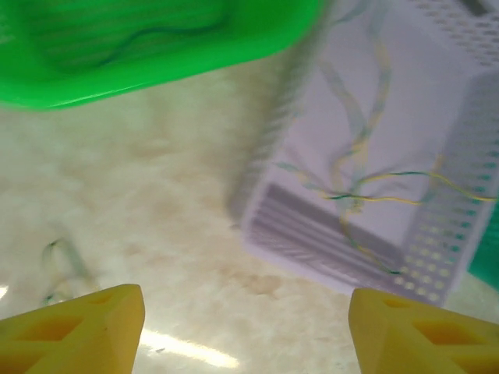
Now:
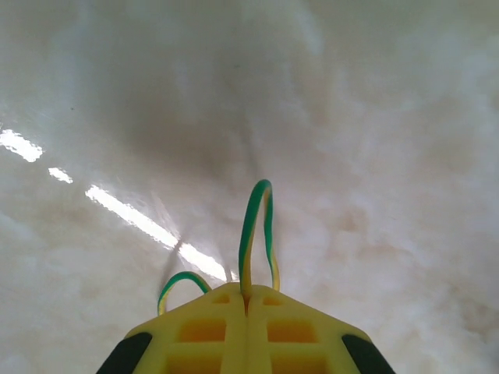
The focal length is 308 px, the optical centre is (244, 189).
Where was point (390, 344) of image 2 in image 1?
[204, 314]
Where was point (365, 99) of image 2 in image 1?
[108, 197]
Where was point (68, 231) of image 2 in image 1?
out of view
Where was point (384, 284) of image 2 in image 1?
[174, 277]
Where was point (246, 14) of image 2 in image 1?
[43, 185]
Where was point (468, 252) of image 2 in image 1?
[214, 247]
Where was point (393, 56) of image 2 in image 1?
[112, 178]
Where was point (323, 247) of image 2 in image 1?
[124, 265]
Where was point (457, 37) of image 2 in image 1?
[137, 163]
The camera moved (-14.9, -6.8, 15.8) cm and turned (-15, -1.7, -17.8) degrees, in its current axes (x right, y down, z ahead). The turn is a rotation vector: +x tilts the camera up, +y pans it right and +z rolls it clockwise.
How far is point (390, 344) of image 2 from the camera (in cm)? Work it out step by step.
Same point in image 1: (204, 314)
Lens distortion: small
Without the rotation = (204, 314) rotated by (15, 1.7, 17.8) degrees = (193, 213)
Parallax in x = 193 - 390 = -197 px
Pixels from centre = 193 - 244 = -51 px
Depth = (focal length · move right - pixels from centre · move ahead) / parallax = (308 · (-14.9) - (-51) · 15.8) / (-197) = (-4589.2 - (-805.8)) / (-197) = -3783.4 / (-197) = 19.2 cm
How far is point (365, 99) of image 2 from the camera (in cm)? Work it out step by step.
Same point in image 1: (108, 197)
Lens distortion: small
Without the rotation = (108, 197) rotated by (15, 1.7, 17.8) degrees = (130, 74)
Parallax in x = 130 - 365 = -235 px
Pixels from centre = 130 - 244 = -114 px
Depth = (focal length · move right - pixels from centre · move ahead) / parallax = (308 · (-14.9) - (-114) · 15.8) / (-235) = (-4589.2 - (-1801.2)) / (-235) = -2788 / (-235) = 11.9 cm
